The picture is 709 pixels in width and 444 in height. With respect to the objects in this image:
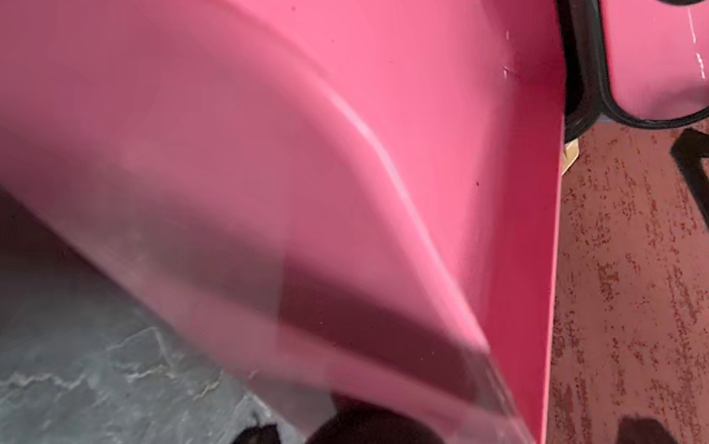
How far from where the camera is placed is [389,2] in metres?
0.162

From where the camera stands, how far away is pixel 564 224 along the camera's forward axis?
0.716 meters

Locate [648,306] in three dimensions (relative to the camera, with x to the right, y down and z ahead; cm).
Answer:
(36.4, 9.8, 67.1)

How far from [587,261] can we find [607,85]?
1.759 feet

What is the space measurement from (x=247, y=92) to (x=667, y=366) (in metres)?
0.740

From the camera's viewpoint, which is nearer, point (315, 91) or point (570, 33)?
point (315, 91)

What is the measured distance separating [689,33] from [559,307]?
0.575 m

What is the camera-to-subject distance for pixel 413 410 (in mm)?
100

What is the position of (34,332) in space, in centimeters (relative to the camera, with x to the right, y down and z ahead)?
(-6.4, 1.9, 13.4)

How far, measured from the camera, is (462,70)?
0.682 ft

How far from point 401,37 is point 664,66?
110 millimetres

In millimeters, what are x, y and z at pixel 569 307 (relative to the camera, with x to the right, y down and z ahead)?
(276, 101, 711)

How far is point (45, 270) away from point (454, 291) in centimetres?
9.8

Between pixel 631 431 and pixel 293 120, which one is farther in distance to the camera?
pixel 631 431

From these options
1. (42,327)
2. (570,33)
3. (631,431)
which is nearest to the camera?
(631,431)

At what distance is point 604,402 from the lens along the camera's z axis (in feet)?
2.268

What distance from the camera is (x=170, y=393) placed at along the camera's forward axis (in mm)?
167

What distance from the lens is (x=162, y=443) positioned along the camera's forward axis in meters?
0.164

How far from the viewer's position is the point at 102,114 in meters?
0.061

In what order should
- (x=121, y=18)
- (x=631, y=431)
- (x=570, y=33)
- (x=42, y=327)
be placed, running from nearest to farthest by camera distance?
(x=121, y=18)
(x=631, y=431)
(x=42, y=327)
(x=570, y=33)

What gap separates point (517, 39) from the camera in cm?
22.2

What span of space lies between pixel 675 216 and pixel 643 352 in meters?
0.161

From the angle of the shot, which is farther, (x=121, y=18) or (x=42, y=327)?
(x=42, y=327)
